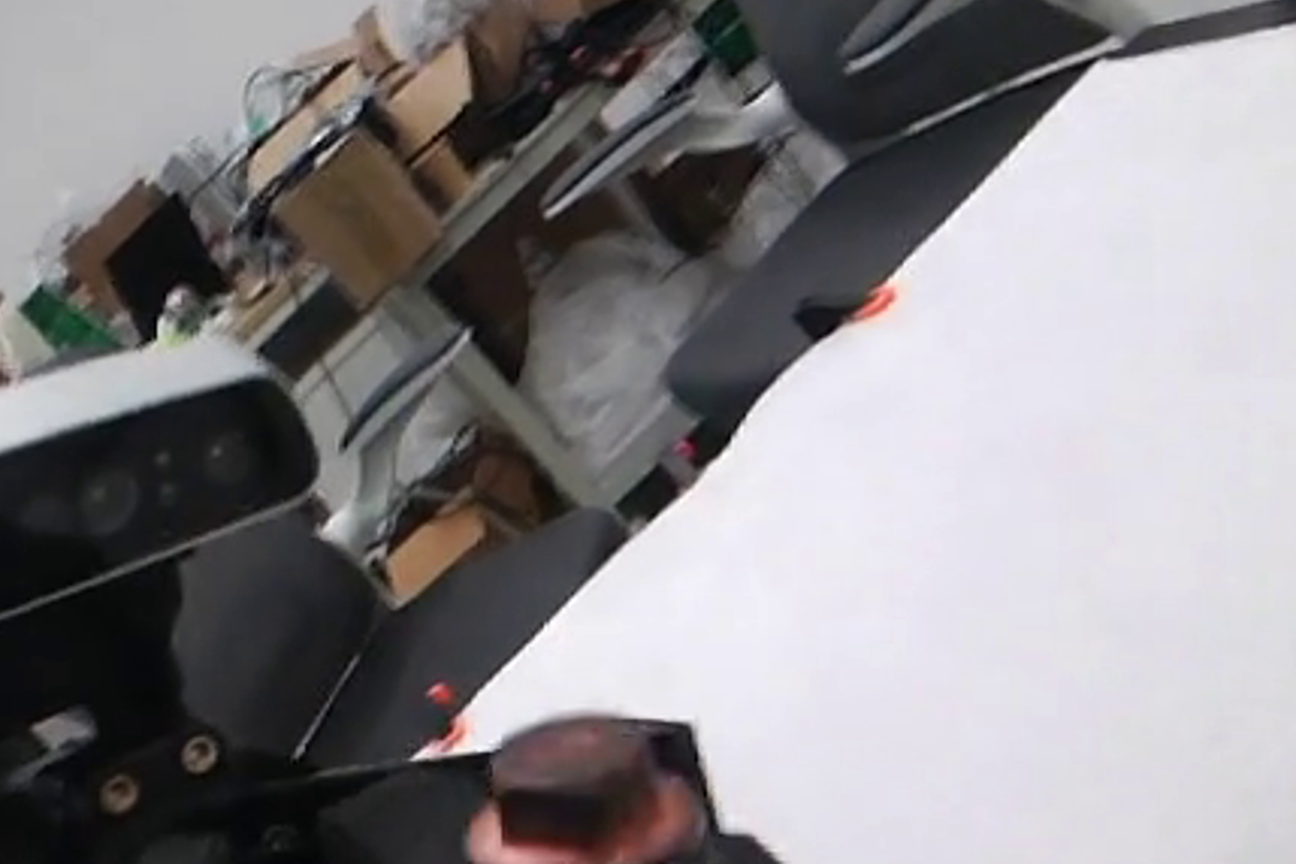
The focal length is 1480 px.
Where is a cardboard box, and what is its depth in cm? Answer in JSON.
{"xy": [351, 212], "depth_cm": 238.7}
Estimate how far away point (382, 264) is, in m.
2.413
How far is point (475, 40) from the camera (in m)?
2.503
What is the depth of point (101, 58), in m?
3.491
